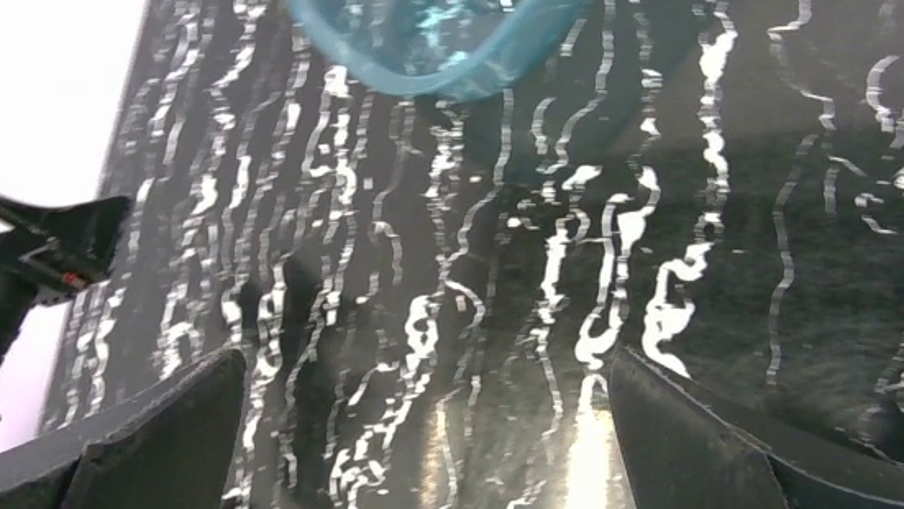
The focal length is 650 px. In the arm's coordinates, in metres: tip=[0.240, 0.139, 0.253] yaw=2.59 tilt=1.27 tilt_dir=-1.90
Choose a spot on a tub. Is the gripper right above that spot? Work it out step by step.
Tub: pixel (442, 13)
Where the gripper would land: (699, 438)
Offset right in the picture ≈ -0.148 m
Offset up in the picture ≈ 0.339 m
Picture right, in the arm's axes = (cos(yaw), sin(yaw)) = (cos(2.59), sin(2.59)) = (-0.852, 0.524)
Picture up, in the arm's axes = (-sin(yaw), cos(yaw)) = (-0.524, -0.852)
Move = offset right · picture right + offset up · picture up = -0.148 · (-0.852, 0.524) + 0.339 · (-0.524, -0.852) = (-0.052, -0.366) m
Target = tip + move = (0.240, 0.139) + (-0.052, -0.366) = (0.188, -0.227) m
Length of the move = √((-0.052)² + (-0.366)²) = 0.370 m
Lined up (within 0.02 m)? 0.370 ≥ 0.02, so no
